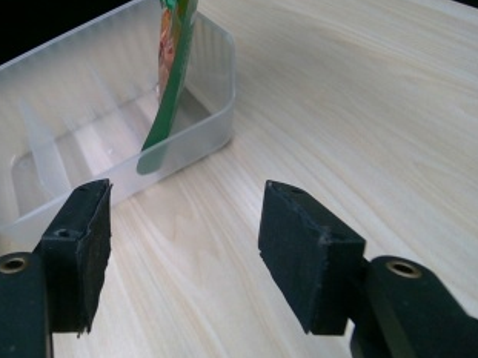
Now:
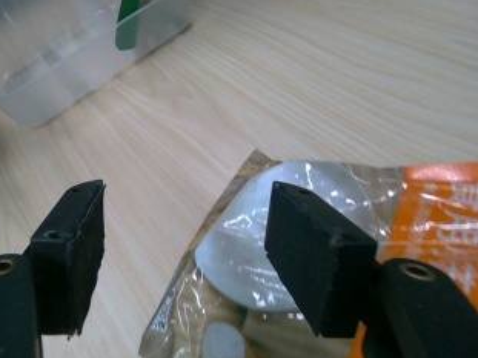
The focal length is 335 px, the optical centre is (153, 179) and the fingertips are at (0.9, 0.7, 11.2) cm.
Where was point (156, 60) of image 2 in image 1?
[183, 183]
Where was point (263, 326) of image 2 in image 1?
out of view
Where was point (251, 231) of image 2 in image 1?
out of view
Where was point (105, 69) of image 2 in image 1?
[124, 189]
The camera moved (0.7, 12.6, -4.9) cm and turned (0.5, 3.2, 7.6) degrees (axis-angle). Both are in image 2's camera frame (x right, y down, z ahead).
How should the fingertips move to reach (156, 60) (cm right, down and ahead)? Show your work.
In image 1: (183, 183)
Lens distortion: small
With the camera's turn undone = (183, 183) rotated by (-0.5, -3.2, -7.6) degrees = (165, 183)
Disparity in y = 183 − 60 = 123 px
Pixels from centre = 183 − 179 = 4 px
Depth = (focal length × move down − pixels from centre × move ahead) / disparity = (335 × 12.6 − 4 × (-4.9)) / 123 = (4221 − (-19.6)) / 123 = 4240.6 / 123 = 34.5 cm
Right of the camera = (x − centre x) × depth / focal length = (156 − 153) × 34.5 / 335 = 0.3 cm
Down from the camera = (y − centre y) × depth / focal length = (60 − 179) × 34.5 / 335 = -12.3 cm
Offset = (right, down, depth) − fingertips = (0.3, -12.3, 34.5) − (0.9, 0.7, 11.2) = (-0.6, -13.0, 23.3) cm
Would the fingertips close on that exact spot? no
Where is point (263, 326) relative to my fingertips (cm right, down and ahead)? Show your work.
In image 1: out of view, so can't triangulate
Depth by eye ≈ 14.5 cm
Right of the camera = (x − centre x) × depth / focal length = (263 − 153) × 14.5 / 335 = 4.8 cm
Down from the camera = (y − centre y) × depth / focal length = (326 − 179) × 14.5 / 335 = 6.4 cm
Offset = (right, down, depth) − fingertips = (4.8, 6.4, 14.5) − (0.9, 0.7, 11.2) = (3.9, 5.7, 3.3) cm
Would the fingertips close on that exact spot? no
